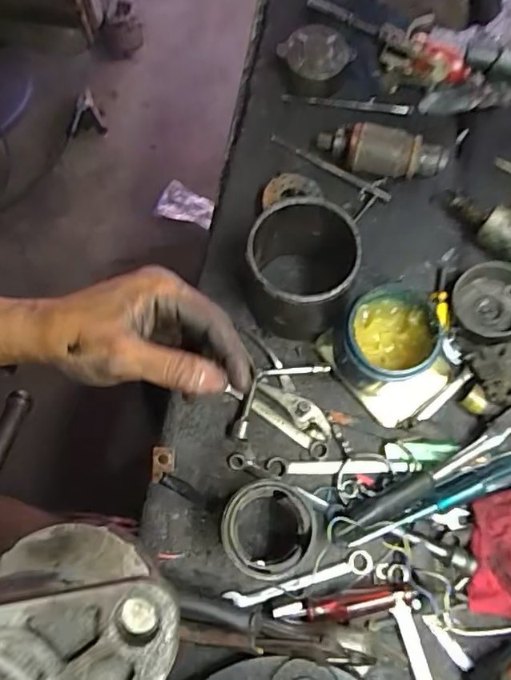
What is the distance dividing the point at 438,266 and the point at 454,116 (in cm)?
21.6

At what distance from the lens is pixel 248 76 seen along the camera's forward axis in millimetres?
739

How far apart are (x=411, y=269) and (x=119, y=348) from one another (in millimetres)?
413

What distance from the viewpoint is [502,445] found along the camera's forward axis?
0.54 meters

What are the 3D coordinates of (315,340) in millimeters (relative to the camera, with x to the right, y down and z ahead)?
(66, 0, 600)

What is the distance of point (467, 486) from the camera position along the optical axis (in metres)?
0.53

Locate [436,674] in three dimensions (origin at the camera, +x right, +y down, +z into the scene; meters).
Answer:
(0.166, 0.307, 0.502)

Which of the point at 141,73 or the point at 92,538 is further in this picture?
the point at 141,73

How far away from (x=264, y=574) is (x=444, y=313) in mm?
331

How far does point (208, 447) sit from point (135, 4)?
1.76 m

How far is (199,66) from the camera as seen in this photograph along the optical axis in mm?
1768

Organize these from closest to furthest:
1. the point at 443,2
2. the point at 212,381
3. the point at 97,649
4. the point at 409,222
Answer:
the point at 97,649 < the point at 212,381 < the point at 409,222 < the point at 443,2

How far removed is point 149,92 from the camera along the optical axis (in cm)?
173.1

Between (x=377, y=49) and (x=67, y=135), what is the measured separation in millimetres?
1241

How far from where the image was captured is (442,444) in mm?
557

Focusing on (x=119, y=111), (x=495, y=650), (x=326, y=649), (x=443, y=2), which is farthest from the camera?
(x=119, y=111)

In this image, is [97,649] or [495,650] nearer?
[97,649]

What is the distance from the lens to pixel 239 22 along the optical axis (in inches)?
67.57

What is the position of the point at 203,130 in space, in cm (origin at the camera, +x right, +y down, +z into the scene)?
(-16.2, -65.6, 171.6)

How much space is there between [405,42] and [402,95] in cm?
6.2

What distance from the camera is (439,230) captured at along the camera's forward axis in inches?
25.39

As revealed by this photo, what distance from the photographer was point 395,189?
664 millimetres

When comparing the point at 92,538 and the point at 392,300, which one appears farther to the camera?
the point at 392,300
